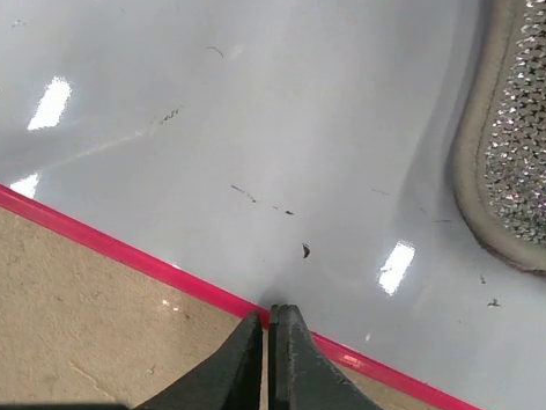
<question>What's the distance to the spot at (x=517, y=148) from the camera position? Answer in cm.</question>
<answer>Close to 13.7 cm.</answer>
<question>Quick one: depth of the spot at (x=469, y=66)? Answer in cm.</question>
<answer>The camera is 13.6 cm from the spot at (x=469, y=66).</answer>
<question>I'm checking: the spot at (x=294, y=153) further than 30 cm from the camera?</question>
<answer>No</answer>
